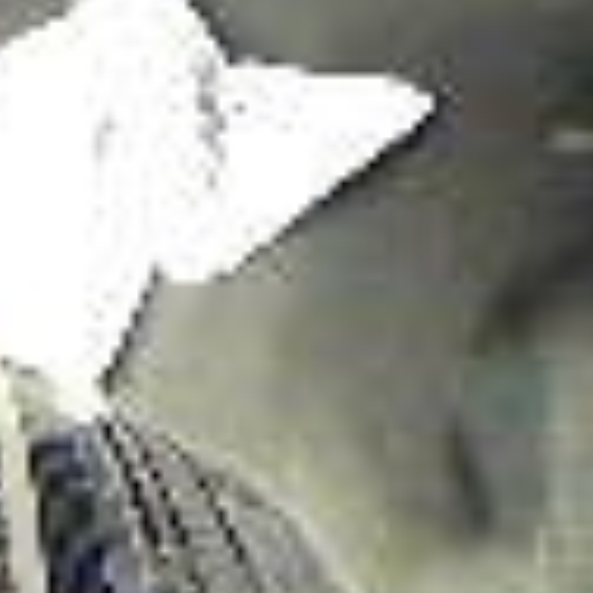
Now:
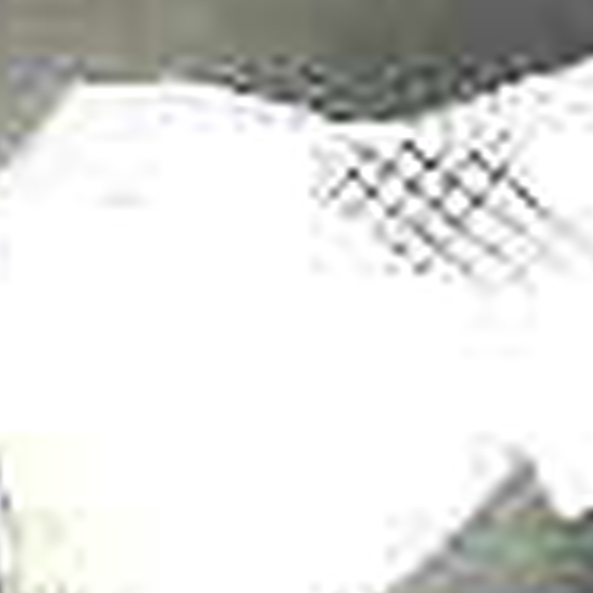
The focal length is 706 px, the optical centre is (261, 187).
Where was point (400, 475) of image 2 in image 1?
[80, 307]
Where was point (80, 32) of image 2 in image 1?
out of view
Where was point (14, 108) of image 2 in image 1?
out of view
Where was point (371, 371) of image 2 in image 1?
[40, 239]
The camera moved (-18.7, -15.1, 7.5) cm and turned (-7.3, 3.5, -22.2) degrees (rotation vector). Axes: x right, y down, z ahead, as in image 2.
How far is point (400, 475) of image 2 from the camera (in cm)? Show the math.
Same point in image 1: (80, 307)
Lens distortion: too large to triangulate
Depth ≈ 29.0 cm
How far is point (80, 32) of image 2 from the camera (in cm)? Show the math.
Same point in image 1: out of view, so can't triangulate
Depth ≈ 41.8 cm
